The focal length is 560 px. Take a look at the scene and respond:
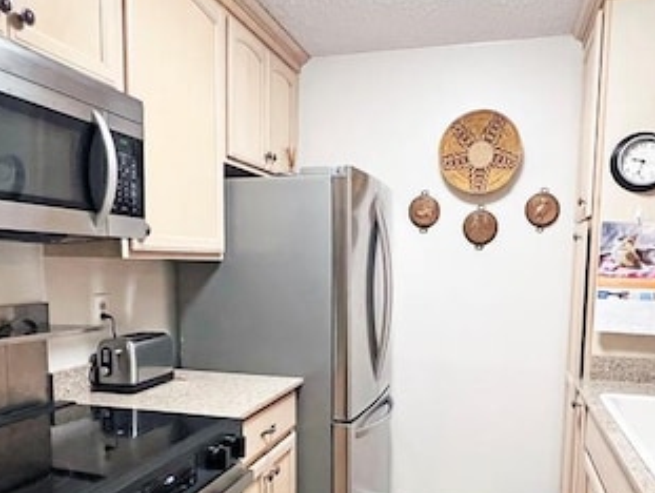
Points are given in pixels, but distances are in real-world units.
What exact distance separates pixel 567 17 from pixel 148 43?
5.70 ft

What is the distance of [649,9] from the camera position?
2.09m

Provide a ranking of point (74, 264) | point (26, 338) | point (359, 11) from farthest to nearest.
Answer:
1. point (359, 11)
2. point (74, 264)
3. point (26, 338)

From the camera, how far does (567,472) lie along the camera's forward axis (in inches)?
91.6

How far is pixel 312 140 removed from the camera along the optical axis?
3.03 metres

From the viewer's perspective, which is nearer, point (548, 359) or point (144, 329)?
point (144, 329)

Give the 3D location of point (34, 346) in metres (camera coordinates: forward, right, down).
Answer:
(1.71, -0.88, 0.31)

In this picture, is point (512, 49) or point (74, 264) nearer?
point (74, 264)

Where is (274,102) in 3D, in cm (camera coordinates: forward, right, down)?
(272, -23, -64)

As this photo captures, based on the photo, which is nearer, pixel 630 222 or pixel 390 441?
pixel 630 222

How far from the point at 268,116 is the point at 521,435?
1.94m

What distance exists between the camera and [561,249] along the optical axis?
8.65 ft

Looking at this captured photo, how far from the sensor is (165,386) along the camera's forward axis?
199 centimetres

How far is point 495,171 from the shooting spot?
2703 millimetres

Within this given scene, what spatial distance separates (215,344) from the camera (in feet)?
7.41

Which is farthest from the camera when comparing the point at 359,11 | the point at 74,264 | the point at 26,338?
the point at 359,11

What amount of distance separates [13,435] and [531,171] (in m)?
2.33

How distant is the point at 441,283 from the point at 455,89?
0.94 metres

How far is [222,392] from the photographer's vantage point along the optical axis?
189 cm

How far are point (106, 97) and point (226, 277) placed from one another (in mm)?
894

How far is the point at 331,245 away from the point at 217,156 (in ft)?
1.75

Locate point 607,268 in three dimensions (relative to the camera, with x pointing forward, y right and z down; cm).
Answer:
(201, 103, 9)

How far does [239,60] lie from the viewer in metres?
2.38
